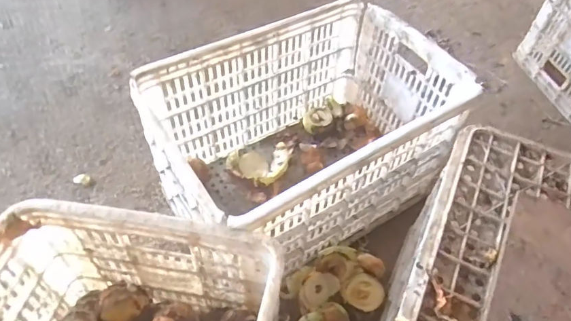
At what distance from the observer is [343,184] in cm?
63.7

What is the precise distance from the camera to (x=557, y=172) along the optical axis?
0.585 metres

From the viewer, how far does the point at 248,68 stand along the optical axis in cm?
81.1

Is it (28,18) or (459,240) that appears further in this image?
(28,18)

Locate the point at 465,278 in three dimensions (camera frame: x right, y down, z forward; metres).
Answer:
(0.200, 0.131, 0.466)

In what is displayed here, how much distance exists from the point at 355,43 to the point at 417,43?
0.157m

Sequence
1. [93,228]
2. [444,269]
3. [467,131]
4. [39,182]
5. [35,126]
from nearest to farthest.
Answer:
[444,269]
[93,228]
[467,131]
[39,182]
[35,126]

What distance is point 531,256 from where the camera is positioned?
47.0 centimetres

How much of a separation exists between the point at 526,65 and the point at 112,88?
1082 millimetres

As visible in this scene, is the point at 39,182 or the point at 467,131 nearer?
the point at 467,131

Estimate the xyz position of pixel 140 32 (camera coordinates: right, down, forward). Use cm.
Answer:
(-40.1, -35.4, 120.6)

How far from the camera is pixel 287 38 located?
81.4cm

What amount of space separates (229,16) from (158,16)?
20.5cm

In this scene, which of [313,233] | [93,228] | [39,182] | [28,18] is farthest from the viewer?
[28,18]

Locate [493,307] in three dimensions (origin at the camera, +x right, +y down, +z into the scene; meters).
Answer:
(0.217, 0.153, 0.437)

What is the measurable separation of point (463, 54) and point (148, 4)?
923 mm

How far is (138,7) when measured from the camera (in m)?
1.264

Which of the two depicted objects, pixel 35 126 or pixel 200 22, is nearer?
pixel 35 126

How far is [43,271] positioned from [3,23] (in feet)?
2.934

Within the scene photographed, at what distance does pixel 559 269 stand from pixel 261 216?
0.345m

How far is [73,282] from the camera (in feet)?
2.124

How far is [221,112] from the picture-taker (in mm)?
843

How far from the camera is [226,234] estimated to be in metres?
0.523
